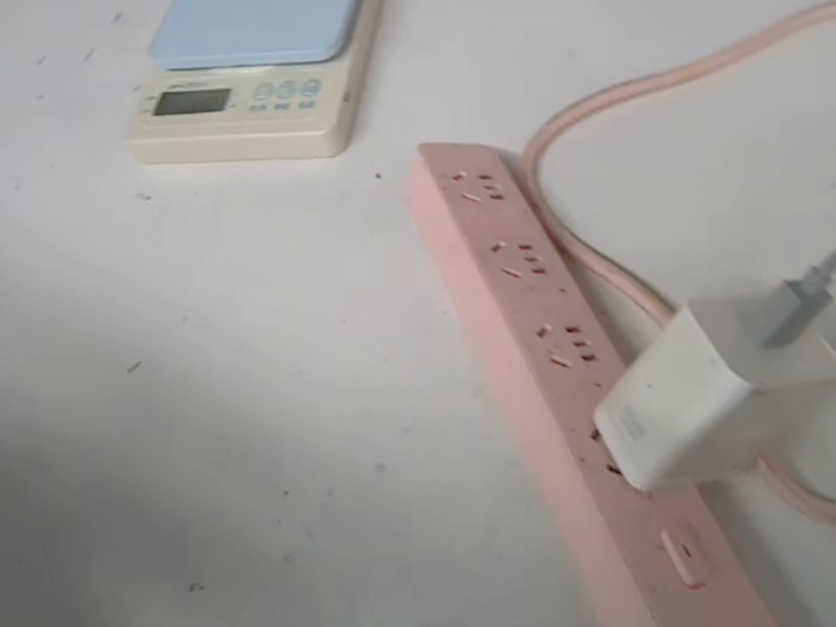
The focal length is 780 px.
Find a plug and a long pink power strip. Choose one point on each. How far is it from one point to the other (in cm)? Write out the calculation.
Plug: pixel (701, 402), depth: about 23.0 cm
Long pink power strip: pixel (670, 590), depth: about 23.6 cm
Gap in the image plane: about 5.5 cm
Depth gap = 23.6 - 23.0 = 0.6 cm
Straight-line distance = sqrt(gap in the image plane^2 + depth gap^2) = sqrt(5.5^2 + 0.6^2) = 5.5 cm
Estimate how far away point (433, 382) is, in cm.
33.7
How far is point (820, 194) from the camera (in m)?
0.34
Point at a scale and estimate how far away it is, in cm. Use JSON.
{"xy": [262, 42], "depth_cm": 44.8}
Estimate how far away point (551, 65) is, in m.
0.43
